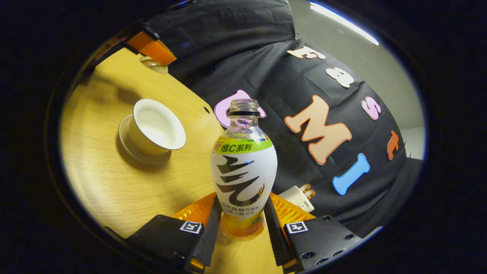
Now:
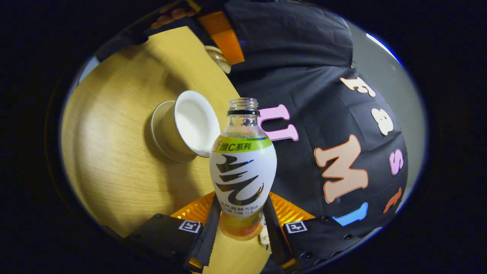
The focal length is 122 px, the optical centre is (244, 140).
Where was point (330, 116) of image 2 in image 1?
[288, 86]
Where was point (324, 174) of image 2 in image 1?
[303, 138]
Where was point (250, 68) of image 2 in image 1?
[199, 65]
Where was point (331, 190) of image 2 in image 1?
[318, 151]
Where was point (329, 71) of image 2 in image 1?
[275, 47]
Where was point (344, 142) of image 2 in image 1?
[309, 104]
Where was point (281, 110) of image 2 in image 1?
[241, 95]
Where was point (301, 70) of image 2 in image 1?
[247, 53]
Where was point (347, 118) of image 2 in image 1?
[304, 83]
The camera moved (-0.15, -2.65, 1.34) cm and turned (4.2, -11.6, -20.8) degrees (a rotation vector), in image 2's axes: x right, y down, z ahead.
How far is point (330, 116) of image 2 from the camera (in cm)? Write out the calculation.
In image 1: (288, 86)
Lens distortion: too large to triangulate
Depth by eye ≈ 63.9 cm
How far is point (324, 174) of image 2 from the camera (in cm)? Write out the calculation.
In image 1: (303, 138)
Lens distortion: too large to triangulate
Depth by eye ≈ 55.2 cm
